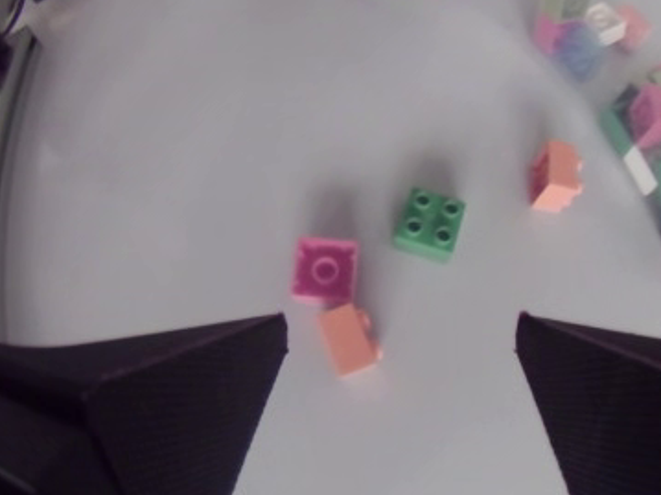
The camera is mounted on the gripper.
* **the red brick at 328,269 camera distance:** 21.8 centimeters.
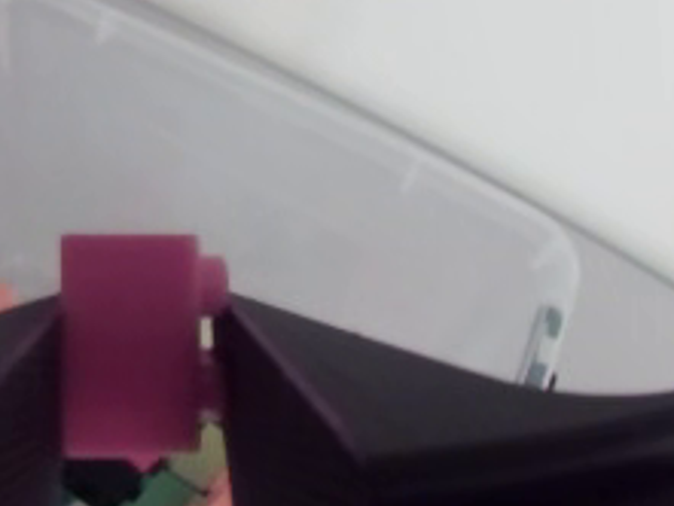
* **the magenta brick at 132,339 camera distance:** 9.4 centimeters.
